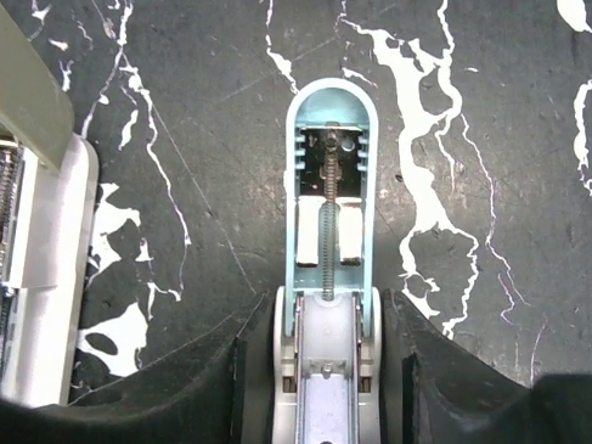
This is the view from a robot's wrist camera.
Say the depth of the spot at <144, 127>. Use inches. Around 6.4in.
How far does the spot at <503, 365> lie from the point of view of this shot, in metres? Estimated at 0.153m.
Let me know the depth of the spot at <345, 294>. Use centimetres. I'd say 14.1cm.
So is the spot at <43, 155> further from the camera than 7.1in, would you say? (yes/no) no
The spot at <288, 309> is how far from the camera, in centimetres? The camera is 13.9cm from the spot at <288, 309>.
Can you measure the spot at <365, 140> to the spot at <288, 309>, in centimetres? Straight line: 5.0cm.
